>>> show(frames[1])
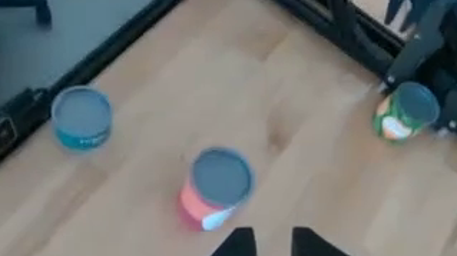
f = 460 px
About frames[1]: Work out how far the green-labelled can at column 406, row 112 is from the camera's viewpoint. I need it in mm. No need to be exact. 592
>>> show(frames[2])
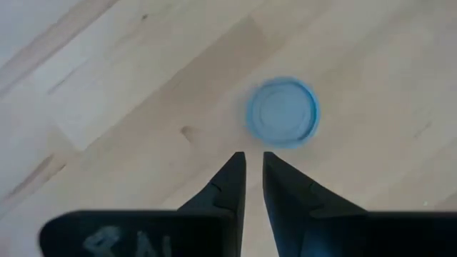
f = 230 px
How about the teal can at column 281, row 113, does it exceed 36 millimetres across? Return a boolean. True
